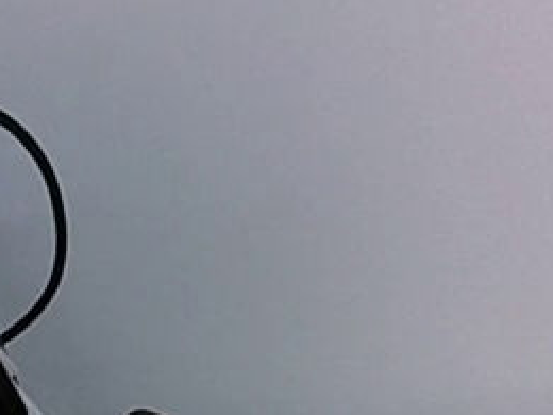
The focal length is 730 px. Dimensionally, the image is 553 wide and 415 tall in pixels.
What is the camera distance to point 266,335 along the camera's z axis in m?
0.592

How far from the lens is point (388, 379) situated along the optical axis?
2.040ft

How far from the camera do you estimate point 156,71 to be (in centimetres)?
51.6

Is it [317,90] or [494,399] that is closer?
[317,90]

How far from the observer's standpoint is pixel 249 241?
56.5cm

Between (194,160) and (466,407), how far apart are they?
0.340 meters

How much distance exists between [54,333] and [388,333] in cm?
27.9

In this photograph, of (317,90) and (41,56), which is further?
(317,90)

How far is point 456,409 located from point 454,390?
0.070ft

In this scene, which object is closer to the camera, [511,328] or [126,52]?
[126,52]

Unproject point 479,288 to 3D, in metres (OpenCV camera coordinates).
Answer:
(0.176, 0.066, 0.608)

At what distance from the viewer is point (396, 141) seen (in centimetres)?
55.9

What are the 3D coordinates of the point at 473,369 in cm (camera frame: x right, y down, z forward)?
(18.1, 14.2, 63.3)

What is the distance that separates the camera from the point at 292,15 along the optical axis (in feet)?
1.703

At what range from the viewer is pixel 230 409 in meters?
0.607

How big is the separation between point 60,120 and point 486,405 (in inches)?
17.81

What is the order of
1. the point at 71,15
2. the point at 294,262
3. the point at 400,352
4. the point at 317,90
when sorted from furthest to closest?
the point at 400,352 → the point at 294,262 → the point at 317,90 → the point at 71,15

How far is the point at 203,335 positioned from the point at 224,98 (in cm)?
19.3

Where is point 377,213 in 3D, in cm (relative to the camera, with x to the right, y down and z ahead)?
(8.0, 0.4, 57.4)

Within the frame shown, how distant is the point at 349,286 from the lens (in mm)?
590

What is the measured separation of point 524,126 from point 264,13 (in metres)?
0.227

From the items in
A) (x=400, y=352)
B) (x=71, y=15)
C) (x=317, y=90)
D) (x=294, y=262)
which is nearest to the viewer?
(x=71, y=15)

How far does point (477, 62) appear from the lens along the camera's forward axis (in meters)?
0.550
